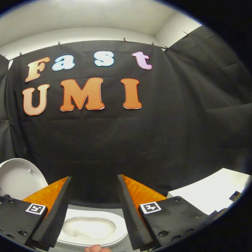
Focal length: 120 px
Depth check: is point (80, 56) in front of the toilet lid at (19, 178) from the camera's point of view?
no
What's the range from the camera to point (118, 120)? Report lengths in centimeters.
Depth: 102.3 centimeters.
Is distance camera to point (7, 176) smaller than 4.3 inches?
no
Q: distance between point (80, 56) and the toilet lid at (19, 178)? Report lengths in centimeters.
Estimated: 135.2 centimeters.
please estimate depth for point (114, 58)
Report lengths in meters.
Point (114, 58) sits about 1.052 meters away.
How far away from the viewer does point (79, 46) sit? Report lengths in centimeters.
I'd say 100.1 centimeters.
